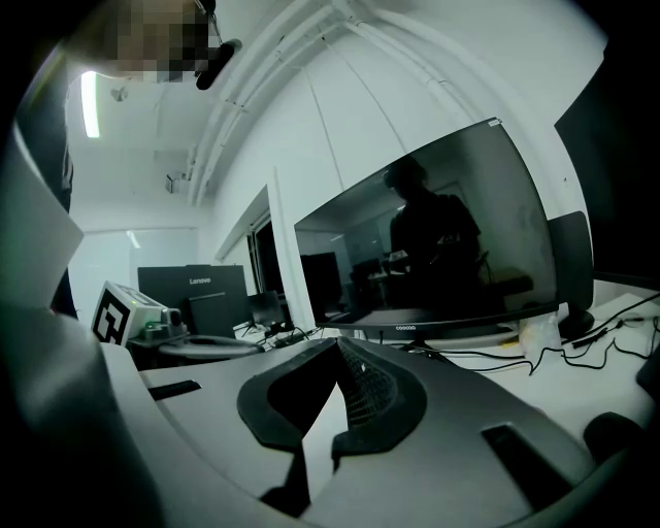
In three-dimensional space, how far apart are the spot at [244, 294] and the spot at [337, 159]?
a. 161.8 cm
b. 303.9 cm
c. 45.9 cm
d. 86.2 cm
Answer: d.
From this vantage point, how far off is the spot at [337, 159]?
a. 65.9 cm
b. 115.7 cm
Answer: a.
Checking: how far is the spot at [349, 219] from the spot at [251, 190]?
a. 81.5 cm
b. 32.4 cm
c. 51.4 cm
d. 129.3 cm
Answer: d.
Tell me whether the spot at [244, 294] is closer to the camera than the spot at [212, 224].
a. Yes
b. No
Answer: a.
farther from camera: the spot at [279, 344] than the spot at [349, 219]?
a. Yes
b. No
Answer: a.
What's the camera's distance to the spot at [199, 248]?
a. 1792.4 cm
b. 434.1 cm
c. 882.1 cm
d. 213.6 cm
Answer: d.
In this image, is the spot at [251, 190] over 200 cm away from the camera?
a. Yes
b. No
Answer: b.
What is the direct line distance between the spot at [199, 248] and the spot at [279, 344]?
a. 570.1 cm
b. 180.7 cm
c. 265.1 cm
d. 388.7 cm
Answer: c.
